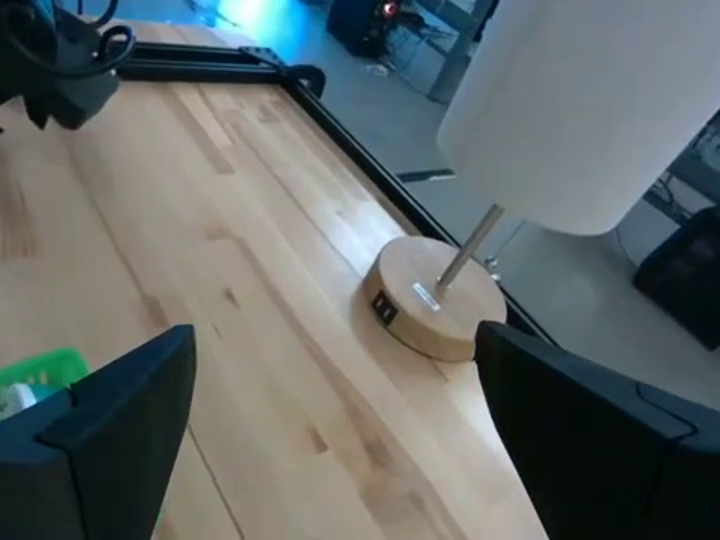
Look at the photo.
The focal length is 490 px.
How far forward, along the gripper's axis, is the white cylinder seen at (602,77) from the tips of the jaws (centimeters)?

Roughly 20.7 cm.

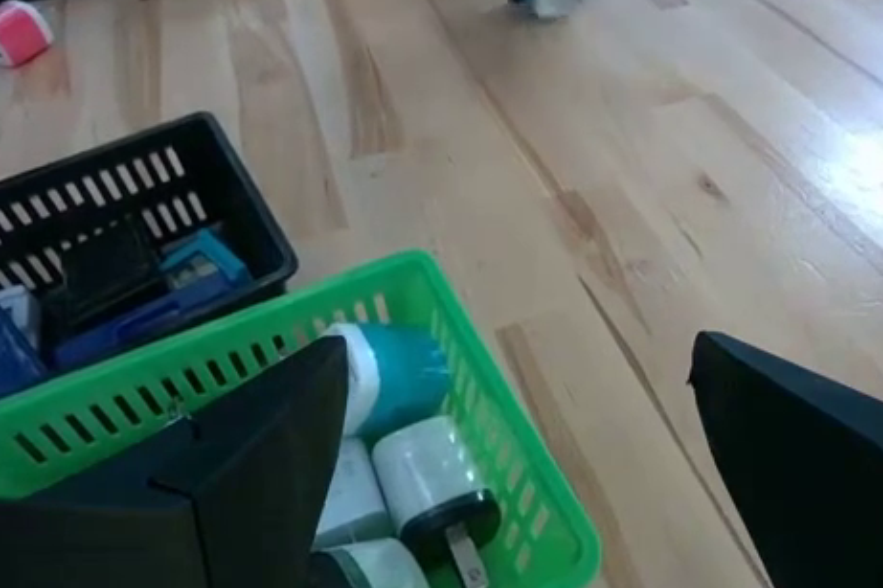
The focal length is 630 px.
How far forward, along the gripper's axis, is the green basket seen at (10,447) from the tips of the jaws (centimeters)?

Roughly 5.3 cm.

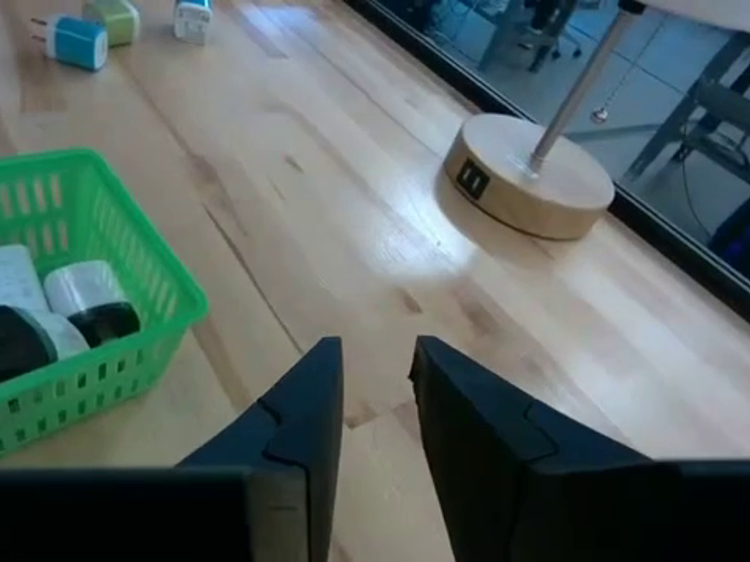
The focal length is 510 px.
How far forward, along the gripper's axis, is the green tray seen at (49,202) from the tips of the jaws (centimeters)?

Roughly 13.5 cm.

